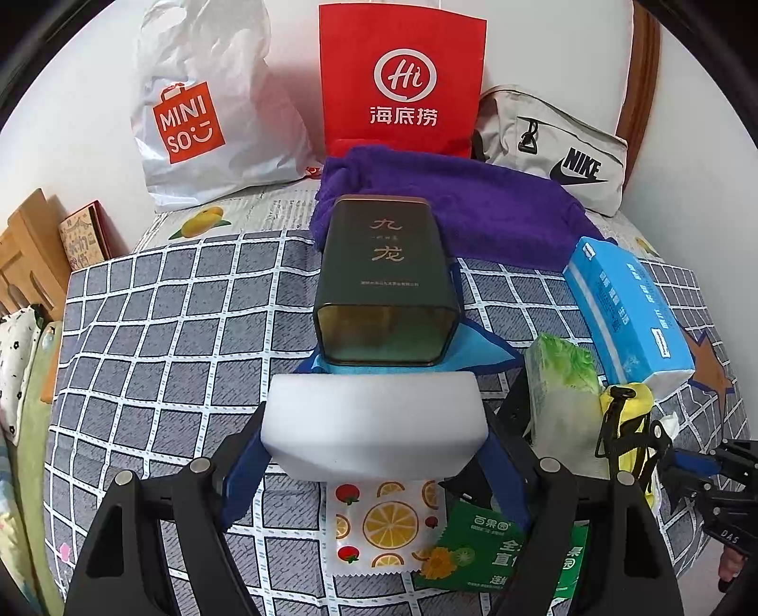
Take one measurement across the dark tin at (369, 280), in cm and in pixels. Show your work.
Real span ≈ 7.5 cm
Opposite edges: (318, 280), (452, 282)
Apparent span = sqrt((452 - 318)^2 + (282 - 280)^2) = 134 px
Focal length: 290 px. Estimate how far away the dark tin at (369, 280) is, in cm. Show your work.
Distance from the camera = focal length * real span / apparent span = 290 * 7.5 / 134 = 16.2 cm
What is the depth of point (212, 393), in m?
0.173
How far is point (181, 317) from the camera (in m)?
0.208
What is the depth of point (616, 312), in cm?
17.8
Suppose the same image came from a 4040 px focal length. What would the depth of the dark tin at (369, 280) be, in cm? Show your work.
Distance from the camera = focal length * real span / apparent span = 4040 * 7.5 / 134 = 226.1 cm
